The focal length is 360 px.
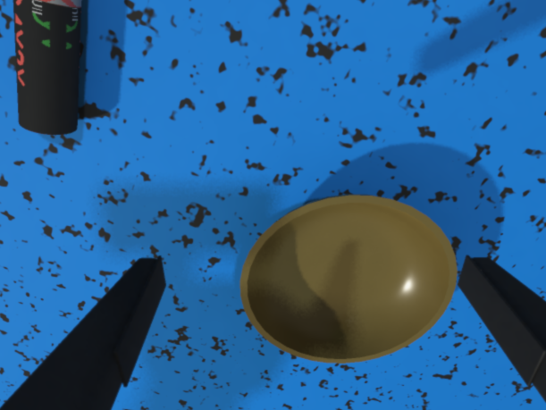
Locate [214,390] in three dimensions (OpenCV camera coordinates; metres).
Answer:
(-0.034, 0.110, 0.216)

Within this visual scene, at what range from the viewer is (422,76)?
0.432ft

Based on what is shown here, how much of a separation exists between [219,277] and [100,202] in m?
0.06

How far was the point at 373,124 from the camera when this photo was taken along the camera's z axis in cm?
14.0

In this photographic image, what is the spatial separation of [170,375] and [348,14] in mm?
204

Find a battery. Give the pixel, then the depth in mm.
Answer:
(47, 57), 113 mm

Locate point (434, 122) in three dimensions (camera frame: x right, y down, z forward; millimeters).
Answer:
(62, -32, 140)

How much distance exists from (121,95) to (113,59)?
0.041ft

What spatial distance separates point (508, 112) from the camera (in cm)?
13.8

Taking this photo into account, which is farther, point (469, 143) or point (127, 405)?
point (127, 405)

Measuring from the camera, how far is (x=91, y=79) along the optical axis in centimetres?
13.3

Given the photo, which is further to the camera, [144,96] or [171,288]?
[171,288]

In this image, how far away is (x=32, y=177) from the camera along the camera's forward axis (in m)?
0.15

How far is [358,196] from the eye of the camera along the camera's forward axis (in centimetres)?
13.0

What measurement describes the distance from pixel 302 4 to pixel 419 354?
183mm

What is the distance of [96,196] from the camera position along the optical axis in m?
0.16

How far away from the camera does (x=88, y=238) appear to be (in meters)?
0.17

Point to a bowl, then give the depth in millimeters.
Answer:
(348, 279), 171 millimeters

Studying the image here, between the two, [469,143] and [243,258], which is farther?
[243,258]
